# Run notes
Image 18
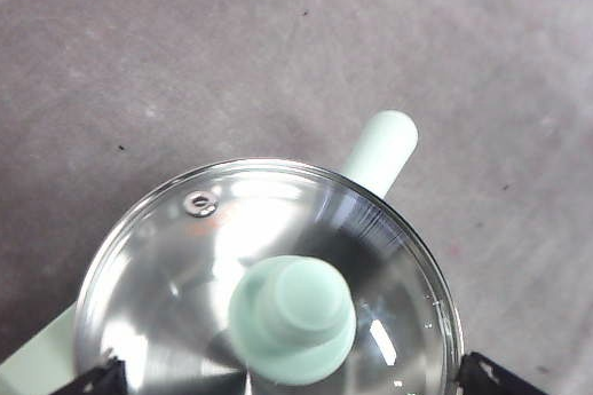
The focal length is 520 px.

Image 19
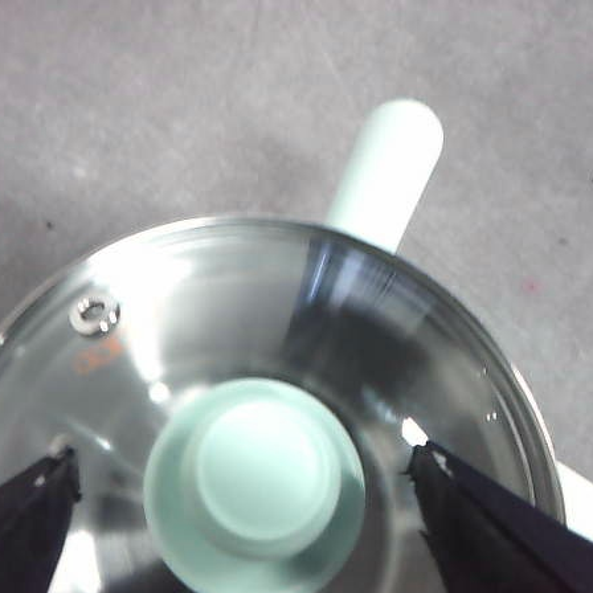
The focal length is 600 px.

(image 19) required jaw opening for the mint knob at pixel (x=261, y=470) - 4.8 cm.
